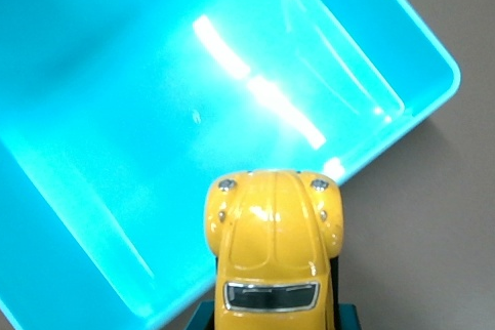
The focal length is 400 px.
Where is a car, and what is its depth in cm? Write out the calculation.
Location: (273, 220)
Edge pixels: (215, 300), (333, 300)
Span in the image = 333 - 215 = 118 px
Real span ~ 4.0 cm
Depth = focal length * real span / span in the image = 400 * 4.0 / 118 = 13.6 cm
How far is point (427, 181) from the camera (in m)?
0.34
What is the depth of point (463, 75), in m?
0.34
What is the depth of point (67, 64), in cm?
35.3
